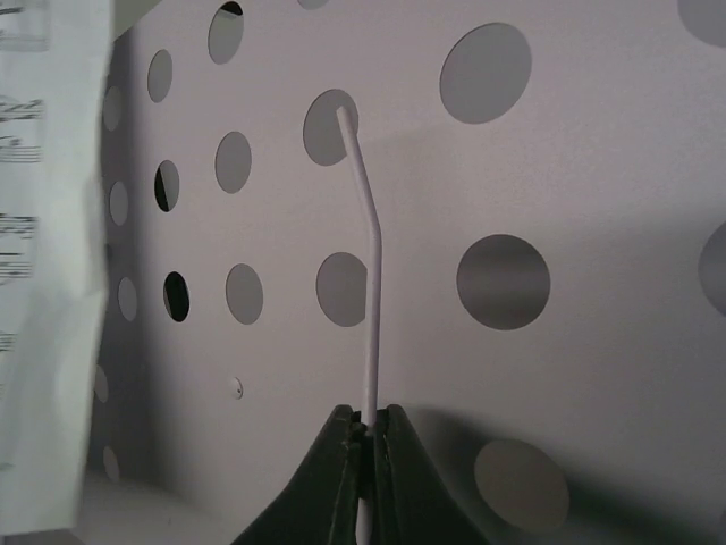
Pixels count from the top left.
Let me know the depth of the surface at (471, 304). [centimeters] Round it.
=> The depth is 10 cm.
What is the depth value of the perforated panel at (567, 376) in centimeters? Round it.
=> About 9 cm from the camera.
